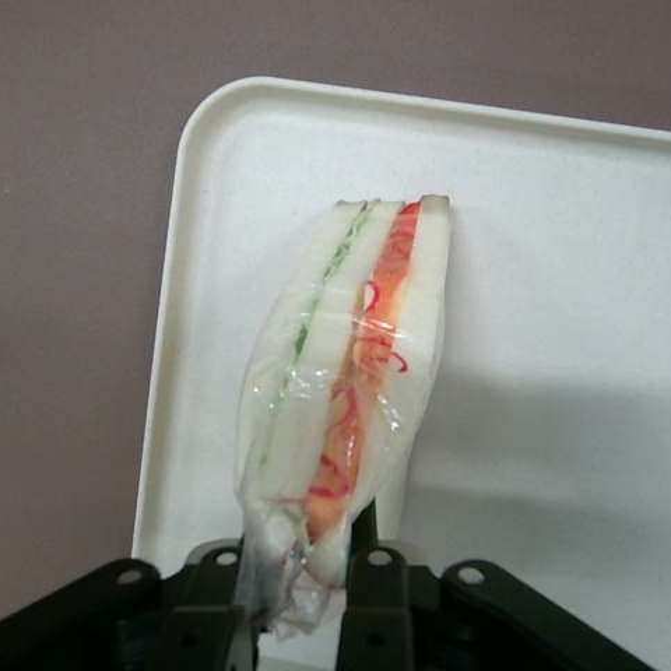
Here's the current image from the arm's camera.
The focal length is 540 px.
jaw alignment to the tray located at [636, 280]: 122 mm to the right and 68 mm up
